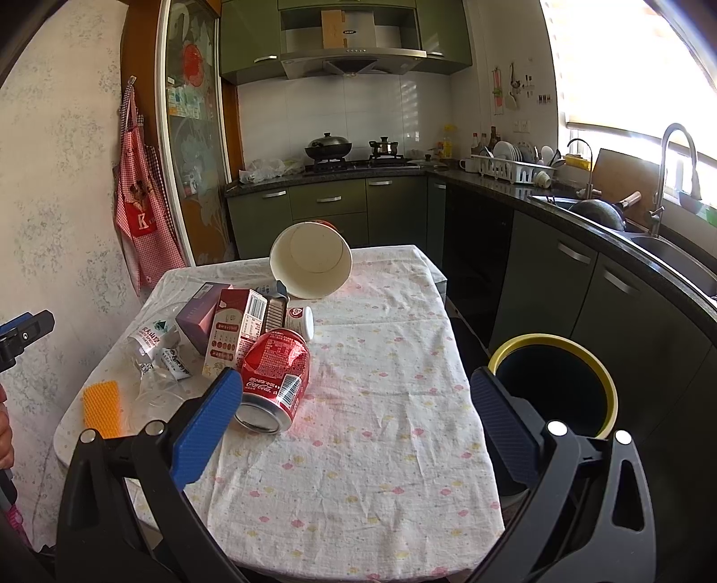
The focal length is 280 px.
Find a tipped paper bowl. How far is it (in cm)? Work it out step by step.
Location: (312, 260)
Edges: (283, 230), (337, 289)
Apparent size = sqrt((337 - 283)^2 + (289 - 230)^2) = 80 px
Actual size: about 13.4 cm
Distance = focal length * actual size / apparent size = 280 * 13.4 / 80 = 46.9 cm
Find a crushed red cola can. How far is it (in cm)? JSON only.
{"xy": [274, 379], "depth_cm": 24.5}
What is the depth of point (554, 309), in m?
0.701
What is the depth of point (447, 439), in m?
0.229
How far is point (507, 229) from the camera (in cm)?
90.1
